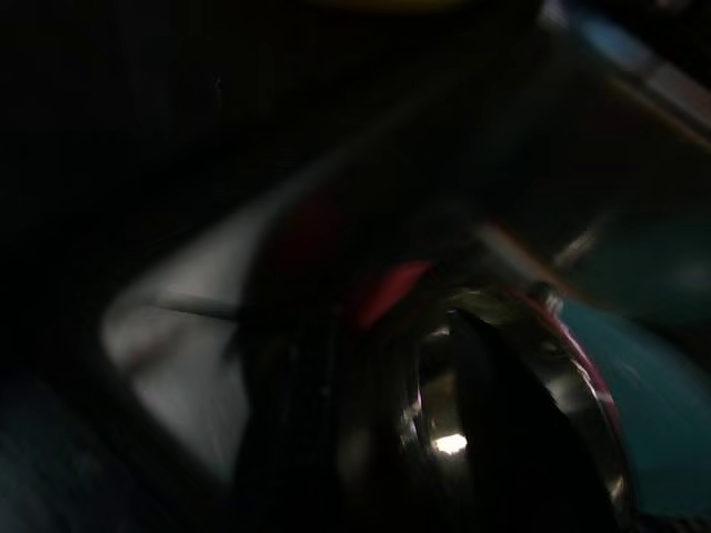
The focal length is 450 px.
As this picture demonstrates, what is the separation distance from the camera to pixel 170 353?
76 millimetres

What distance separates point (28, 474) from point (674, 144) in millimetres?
408

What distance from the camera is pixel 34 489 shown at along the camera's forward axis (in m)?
0.061

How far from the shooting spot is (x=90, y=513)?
6.1 cm

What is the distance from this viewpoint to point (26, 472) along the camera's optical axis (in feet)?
0.201

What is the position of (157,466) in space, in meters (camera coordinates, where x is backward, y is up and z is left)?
(-0.067, -0.032, 0.030)

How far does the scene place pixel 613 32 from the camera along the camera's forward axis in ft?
1.088

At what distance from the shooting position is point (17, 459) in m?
0.062

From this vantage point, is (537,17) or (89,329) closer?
(89,329)

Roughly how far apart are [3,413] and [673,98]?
1.331 ft

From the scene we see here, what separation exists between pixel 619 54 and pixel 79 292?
38.2cm

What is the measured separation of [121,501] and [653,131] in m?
0.395

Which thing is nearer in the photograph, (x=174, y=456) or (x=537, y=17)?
(x=174, y=456)

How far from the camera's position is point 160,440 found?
0.069m

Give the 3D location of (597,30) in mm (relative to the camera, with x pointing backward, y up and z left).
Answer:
(-332, 166, -179)

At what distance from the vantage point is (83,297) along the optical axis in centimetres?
7.7

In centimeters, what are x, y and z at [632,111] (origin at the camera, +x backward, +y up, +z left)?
(-33.6, 10.8, -20.8)

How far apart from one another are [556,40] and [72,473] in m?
0.374

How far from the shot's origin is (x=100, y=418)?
6.8 cm

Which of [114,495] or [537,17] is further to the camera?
[537,17]

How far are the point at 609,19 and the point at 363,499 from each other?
382mm
